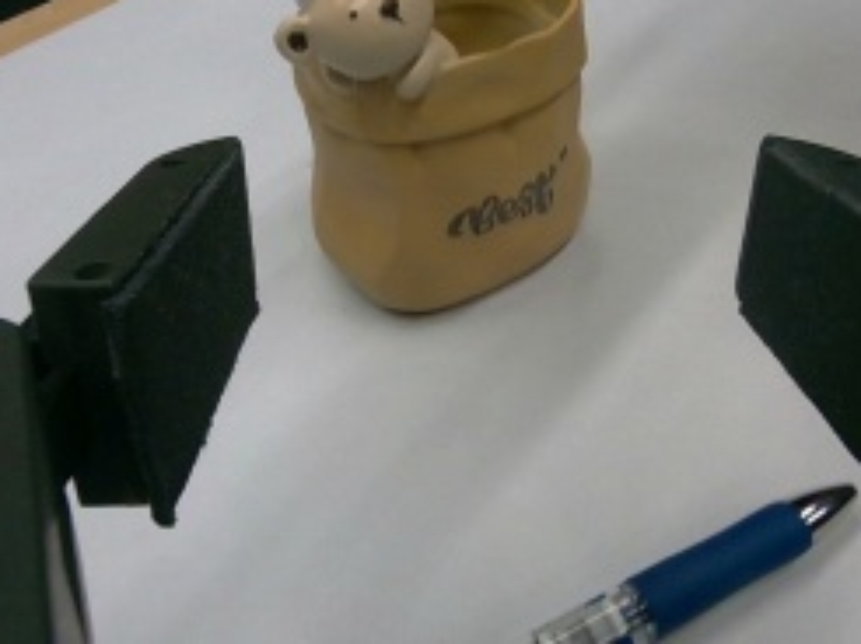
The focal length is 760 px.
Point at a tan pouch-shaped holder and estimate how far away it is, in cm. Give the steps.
Pixel: (453, 169)
Endpoints: (318, 147), (578, 112)
Size in pixels = sqrt((578 - 318)^2 + (147 - 112)^2) = 262 px
Real size: about 7.0 cm
Distance = focal length * real size / size in pixels = 760 * 7.0 / 262 = 20.3 cm
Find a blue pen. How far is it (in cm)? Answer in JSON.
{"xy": [694, 579], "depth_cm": 14.9}
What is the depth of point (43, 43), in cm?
39.9
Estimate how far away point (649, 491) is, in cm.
17.4
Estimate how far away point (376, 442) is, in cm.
19.3
